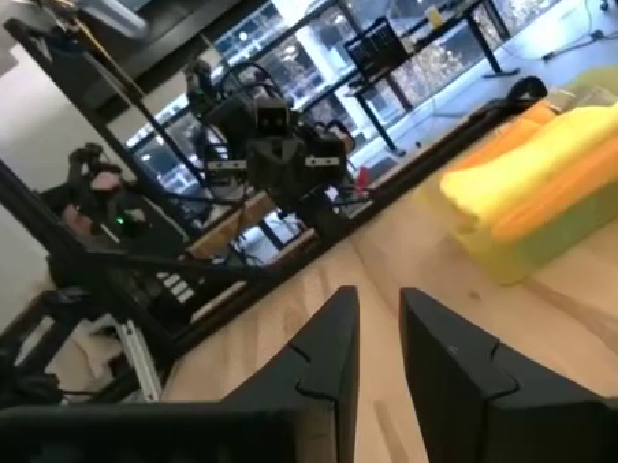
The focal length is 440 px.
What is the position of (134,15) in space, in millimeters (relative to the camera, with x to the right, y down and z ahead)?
(-1341, -1674, 3546)

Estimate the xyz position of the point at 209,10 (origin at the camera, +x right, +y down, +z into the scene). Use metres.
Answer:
(-0.820, -1.854, 3.784)

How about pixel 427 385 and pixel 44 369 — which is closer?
pixel 427 385

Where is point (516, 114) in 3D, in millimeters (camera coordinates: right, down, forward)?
(351, -199, 725)

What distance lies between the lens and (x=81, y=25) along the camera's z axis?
3676 millimetres

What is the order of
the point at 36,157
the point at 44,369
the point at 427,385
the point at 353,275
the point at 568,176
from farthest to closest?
the point at 36,157, the point at 44,369, the point at 353,275, the point at 568,176, the point at 427,385

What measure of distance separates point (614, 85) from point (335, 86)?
363.2 centimetres

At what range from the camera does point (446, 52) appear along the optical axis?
12.577 feet

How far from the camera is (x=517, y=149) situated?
0.454 m

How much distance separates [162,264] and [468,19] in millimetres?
3929

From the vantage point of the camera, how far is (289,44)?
12.540 ft

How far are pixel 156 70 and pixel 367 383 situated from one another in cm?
403.3

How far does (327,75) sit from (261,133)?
11.514 feet

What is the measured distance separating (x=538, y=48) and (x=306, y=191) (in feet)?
13.456

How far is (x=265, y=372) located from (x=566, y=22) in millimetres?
4668

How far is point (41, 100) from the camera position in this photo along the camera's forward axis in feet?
11.551

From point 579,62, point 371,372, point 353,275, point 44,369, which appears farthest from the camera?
point 579,62

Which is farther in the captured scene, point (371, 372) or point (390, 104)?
point (390, 104)

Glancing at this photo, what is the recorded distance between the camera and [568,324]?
0.303 m

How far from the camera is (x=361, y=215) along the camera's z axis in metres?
0.751

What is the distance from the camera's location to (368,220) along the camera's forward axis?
0.748 m

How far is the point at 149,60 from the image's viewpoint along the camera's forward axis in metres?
3.877

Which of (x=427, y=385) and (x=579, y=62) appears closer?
(x=427, y=385)
